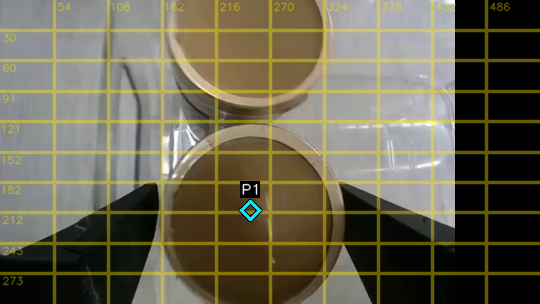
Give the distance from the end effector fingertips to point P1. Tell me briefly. Approximately 2.2 cm.
